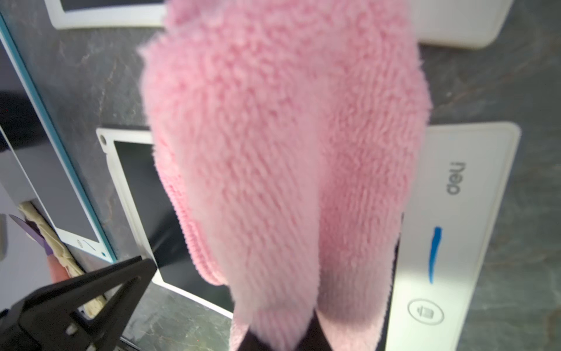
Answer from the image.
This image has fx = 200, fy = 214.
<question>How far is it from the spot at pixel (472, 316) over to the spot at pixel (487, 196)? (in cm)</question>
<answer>5.4 cm.</answer>
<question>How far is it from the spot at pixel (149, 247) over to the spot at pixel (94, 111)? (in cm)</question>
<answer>12.2 cm.</answer>
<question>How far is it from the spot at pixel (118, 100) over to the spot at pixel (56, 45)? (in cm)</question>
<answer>7.6 cm.</answer>
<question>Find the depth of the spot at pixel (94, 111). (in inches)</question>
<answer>6.4 in.</answer>
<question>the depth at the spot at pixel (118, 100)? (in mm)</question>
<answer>144 mm.</answer>
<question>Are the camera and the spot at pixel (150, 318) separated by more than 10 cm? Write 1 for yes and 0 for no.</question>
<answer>1</answer>
